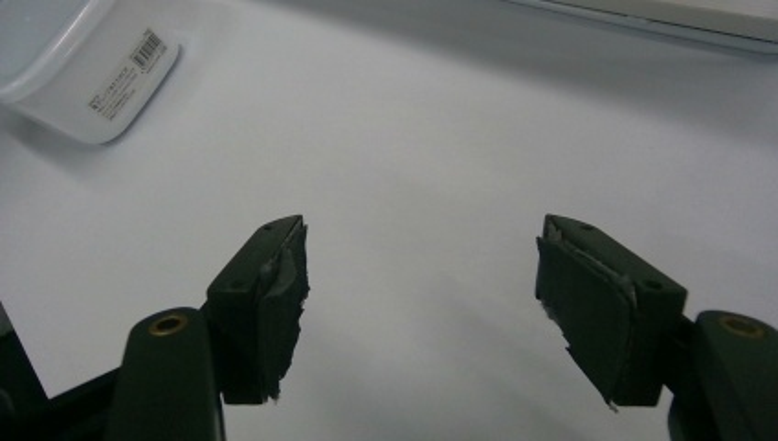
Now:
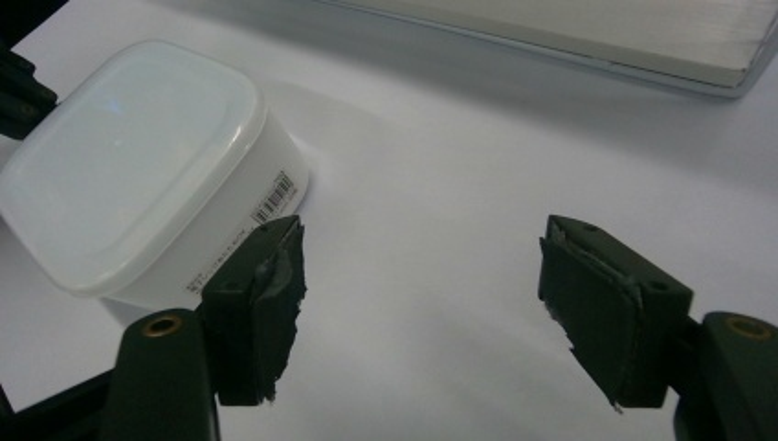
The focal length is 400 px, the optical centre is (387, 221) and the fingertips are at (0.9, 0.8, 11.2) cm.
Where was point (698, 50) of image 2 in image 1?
[750, 2]
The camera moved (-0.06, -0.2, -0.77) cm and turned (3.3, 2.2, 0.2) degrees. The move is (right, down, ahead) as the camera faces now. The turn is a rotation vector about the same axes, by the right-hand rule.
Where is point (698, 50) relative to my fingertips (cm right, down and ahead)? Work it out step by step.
Match in image 1: (750, 2)
Lens distortion: small, but the parallax is too slight for a reliable depth
Depth ~ 17.2 cm
Right of the camera = (x - centre x) * depth / focal length = (698 - 387) * 17.2 / 400 = 13.4 cm
Down from the camera = (y - centre y) * depth / focal length = (50 - 221) * 17.2 / 400 = -7.4 cm
From the fingertips = (right, down, depth) - fingertips = (13.4, -7.4, 17.2) - (0.9, 0.8, 11.2) = (12.5, -8.2, 6.0) cm
Would closing now pinch that exact spot? no
